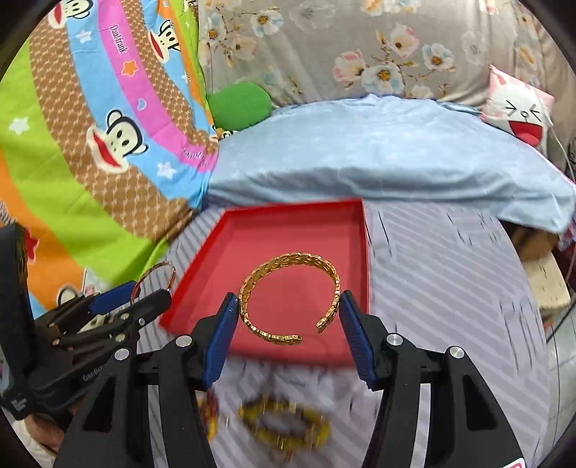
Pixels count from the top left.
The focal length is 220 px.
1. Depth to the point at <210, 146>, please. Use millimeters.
Maybe 725 mm.
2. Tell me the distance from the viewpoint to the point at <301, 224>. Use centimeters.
Close to 37.3 cm.
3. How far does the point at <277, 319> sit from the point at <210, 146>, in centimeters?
That's roughly 70.0 cm.
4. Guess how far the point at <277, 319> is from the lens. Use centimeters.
About 25.9 cm from the camera.
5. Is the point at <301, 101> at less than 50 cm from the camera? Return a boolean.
false
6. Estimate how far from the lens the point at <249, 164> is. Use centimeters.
About 56.4 cm from the camera.
